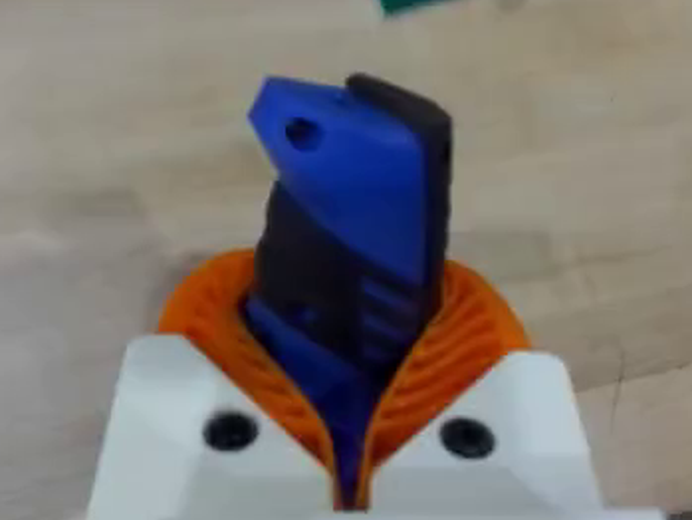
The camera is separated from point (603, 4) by 45.7 centimetres.
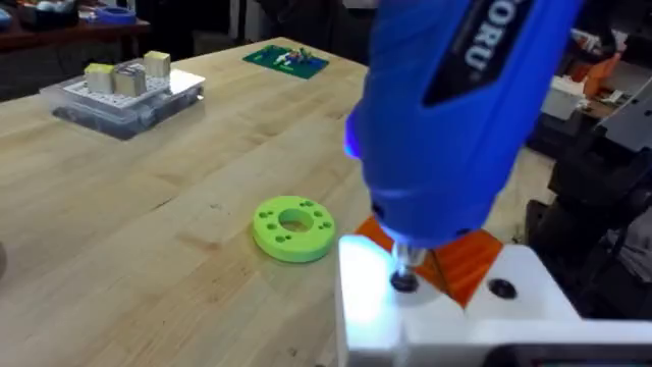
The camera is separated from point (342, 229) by 43.0 centimetres.
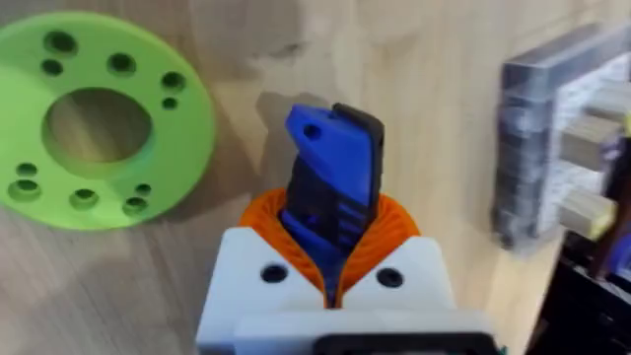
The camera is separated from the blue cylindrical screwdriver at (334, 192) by 15.4 centimetres.
